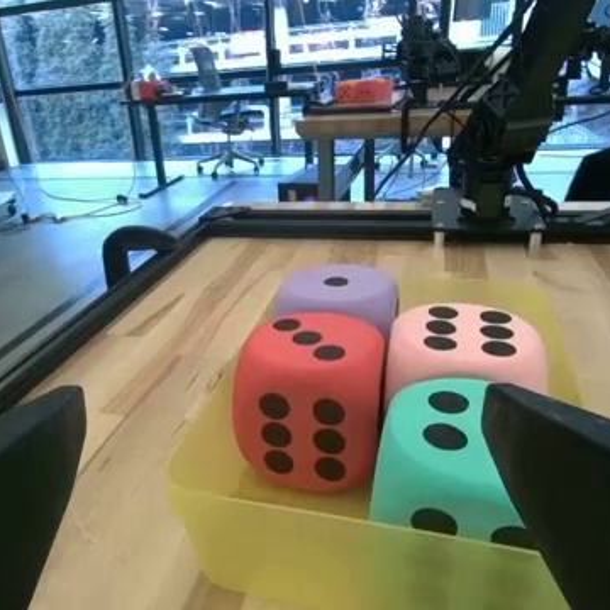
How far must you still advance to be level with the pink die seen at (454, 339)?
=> Roughly 0.178 meters
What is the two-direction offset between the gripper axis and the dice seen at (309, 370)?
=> 0.023 meters right, 0.070 meters down
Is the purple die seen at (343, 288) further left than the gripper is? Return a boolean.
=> False
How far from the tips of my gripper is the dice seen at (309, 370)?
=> Roughly 0.176 meters
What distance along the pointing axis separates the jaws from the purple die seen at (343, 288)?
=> Roughly 0.260 meters
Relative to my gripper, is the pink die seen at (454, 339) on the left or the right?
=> Right
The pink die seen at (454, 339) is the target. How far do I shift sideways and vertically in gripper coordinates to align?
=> 0.104 meters right, 0.061 meters down
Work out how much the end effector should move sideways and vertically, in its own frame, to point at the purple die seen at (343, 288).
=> 0.057 meters right, 0.058 meters down
